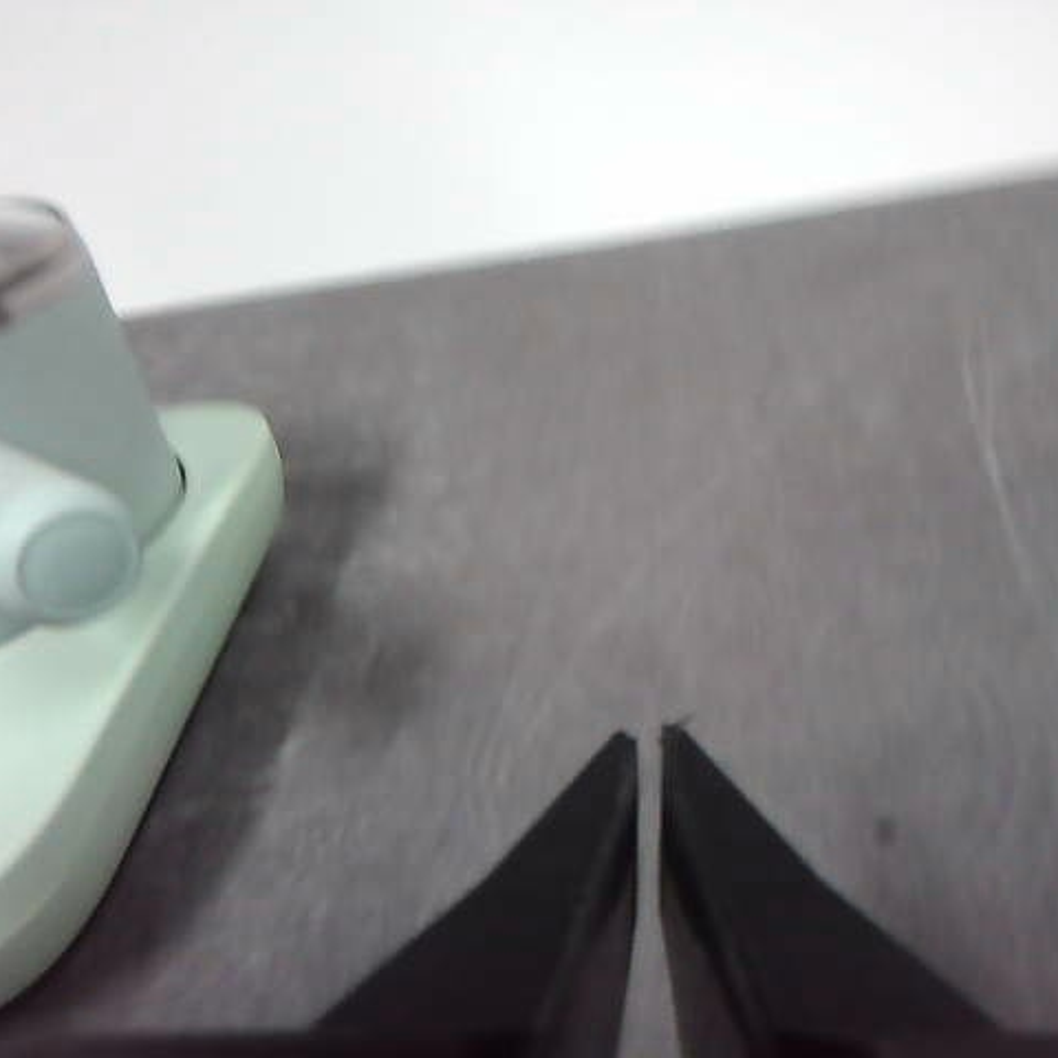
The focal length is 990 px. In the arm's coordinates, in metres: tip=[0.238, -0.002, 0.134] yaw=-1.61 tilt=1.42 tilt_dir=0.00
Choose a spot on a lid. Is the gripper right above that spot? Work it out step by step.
Lid: pixel (5, 281)
Going straight down, the gripper lands: below the image
Offset right in the image ~ -0.166 m
Offset up in the image ~ 0.172 m
Image right, in the arm's axes = (cos(yaw), sin(yaw)) = (cos(-1.61), sin(-1.61)) = (-0.039, -0.999)
Image up, in the arm's axes = (-sin(yaw), cos(yaw)) = (0.999, -0.039)
Move = offset right * image right + offset up * image up = -0.166 * (-0.039, -0.999) + 0.172 * (0.999, -0.039) = (0.178, 0.159) m
New position = tip + move = (0.238, -0.002) + (0.178, 0.159) = (0.416, 0.157) m
Distance to move = sqrt(0.178**2 + 0.159**2) = 0.239 m
Lined up (within 0.02 m)? 0.239 >= 0.02, so no
